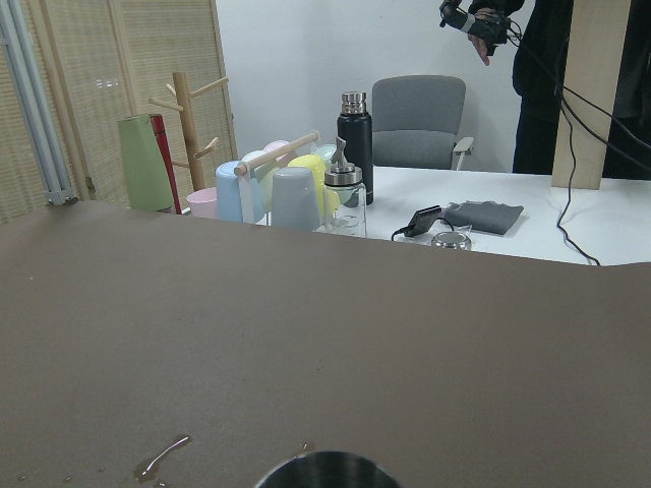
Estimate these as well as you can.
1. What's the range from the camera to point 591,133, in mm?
954 millimeters
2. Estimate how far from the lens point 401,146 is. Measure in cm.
228.0 centimeters
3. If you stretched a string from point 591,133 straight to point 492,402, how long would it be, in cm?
83.6 centimeters
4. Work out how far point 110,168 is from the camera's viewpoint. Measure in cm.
148.6 centimeters
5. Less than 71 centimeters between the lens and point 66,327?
Yes
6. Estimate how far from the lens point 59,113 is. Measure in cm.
129.3 centimeters
